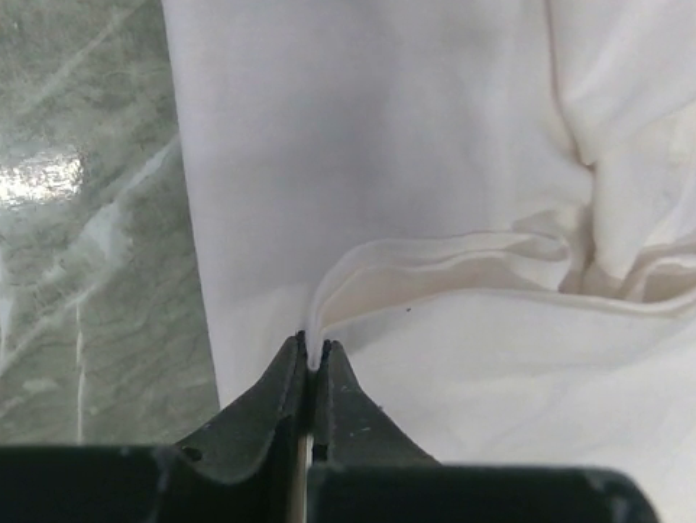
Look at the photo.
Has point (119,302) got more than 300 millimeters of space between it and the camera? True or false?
False
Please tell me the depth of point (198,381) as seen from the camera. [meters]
0.186
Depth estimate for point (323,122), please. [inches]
6.0
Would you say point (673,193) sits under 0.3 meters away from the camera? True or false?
True
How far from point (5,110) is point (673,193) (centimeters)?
19.4
